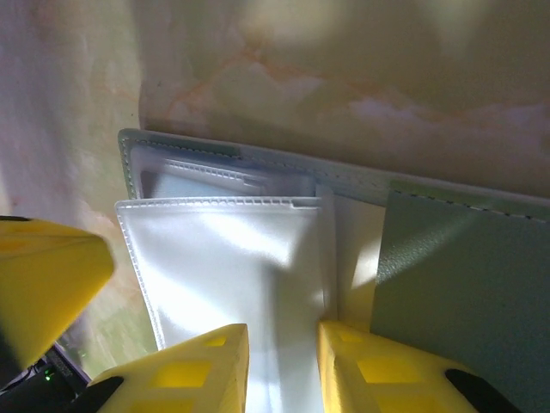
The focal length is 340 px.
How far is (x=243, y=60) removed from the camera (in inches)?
3.39

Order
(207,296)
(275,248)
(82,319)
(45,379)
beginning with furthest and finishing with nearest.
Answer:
(45,379) > (82,319) > (207,296) > (275,248)

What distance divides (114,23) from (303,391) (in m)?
0.136

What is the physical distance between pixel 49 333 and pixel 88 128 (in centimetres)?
9.1

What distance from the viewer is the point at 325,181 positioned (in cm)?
7.8

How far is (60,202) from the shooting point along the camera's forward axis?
204 mm

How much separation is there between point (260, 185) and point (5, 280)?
7.6 centimetres

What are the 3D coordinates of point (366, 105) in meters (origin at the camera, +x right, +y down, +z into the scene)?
(0.019, -0.021, 0.070)

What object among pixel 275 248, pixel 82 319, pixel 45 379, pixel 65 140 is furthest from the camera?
pixel 45 379

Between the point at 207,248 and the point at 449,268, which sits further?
the point at 207,248

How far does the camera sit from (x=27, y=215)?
26.0cm

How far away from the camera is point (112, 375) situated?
0.211ft

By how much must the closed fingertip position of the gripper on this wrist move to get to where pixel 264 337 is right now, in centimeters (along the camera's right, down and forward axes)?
(-0.6, 0.3, 0.8)

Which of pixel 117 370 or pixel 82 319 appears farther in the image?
pixel 82 319

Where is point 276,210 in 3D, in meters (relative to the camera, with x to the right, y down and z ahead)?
(0.000, 0.001, 0.081)

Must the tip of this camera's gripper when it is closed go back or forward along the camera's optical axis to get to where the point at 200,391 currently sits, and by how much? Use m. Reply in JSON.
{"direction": "back", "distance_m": 0.034}

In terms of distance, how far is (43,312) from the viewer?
0.100 metres

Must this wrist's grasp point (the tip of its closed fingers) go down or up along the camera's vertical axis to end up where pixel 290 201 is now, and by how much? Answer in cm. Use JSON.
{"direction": "up", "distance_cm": 3.8}

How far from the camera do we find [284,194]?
0.262ft

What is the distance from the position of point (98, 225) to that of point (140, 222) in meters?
0.085

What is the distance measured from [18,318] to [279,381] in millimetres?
79

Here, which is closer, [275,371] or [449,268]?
[449,268]

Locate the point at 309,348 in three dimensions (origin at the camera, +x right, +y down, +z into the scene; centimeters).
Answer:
(0.9, 4.0, 9.4)

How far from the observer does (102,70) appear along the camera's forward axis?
129mm

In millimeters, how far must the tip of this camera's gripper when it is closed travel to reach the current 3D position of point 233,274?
23

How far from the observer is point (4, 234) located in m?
0.110
